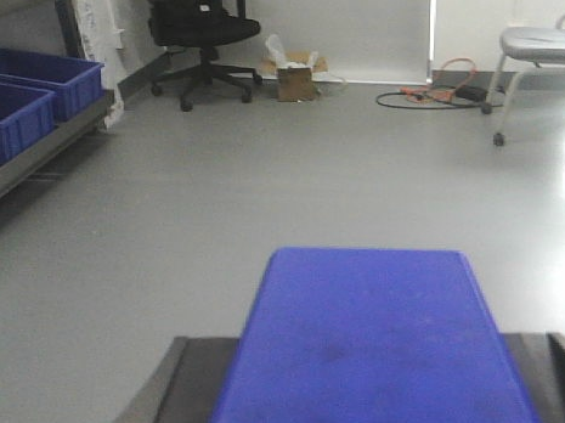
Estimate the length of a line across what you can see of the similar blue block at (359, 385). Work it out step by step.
Real size ~ 4.0 cm
Endpoints: (225, 385), (521, 385)
Size in pixels = 521 - 225 = 296 px
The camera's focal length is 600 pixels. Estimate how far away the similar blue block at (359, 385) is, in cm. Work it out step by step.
Distance = focal length * real size / size in pixels = 600 * 4.0 / 296 = 8.1 cm
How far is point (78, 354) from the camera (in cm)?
158.5
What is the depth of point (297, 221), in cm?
216.5
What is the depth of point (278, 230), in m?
2.116
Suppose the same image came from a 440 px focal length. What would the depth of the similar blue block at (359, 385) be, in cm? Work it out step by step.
Distance = focal length * real size / size in pixels = 440 * 4.0 / 296 = 5.9 cm
